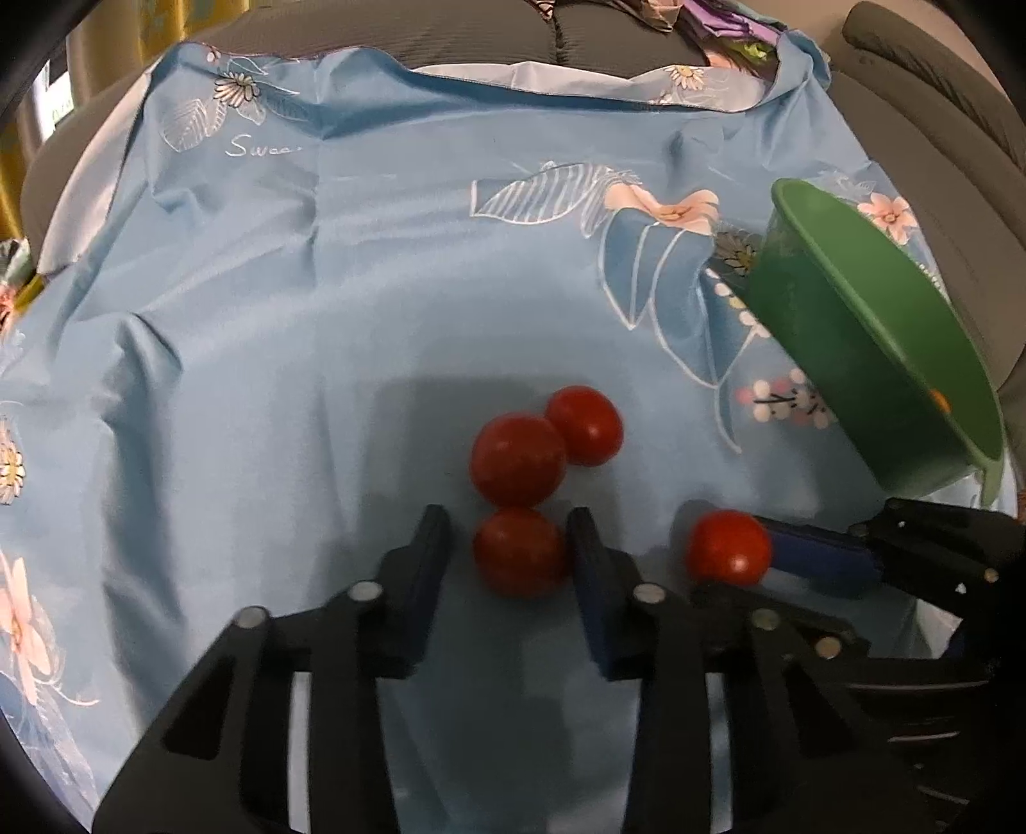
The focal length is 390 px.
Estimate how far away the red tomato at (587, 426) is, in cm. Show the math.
Actual span ≈ 2.9 cm
Edge pixels: (567, 386), (606, 461)
Apparent span = √((606 - 567)² + (461 - 386)²) = 85 px
Depth = focal length · actual span / apparent span = 390 · 2.9 / 85 = 13.3 cm
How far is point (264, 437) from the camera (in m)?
0.13
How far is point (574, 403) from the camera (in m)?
0.13
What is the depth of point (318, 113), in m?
0.28
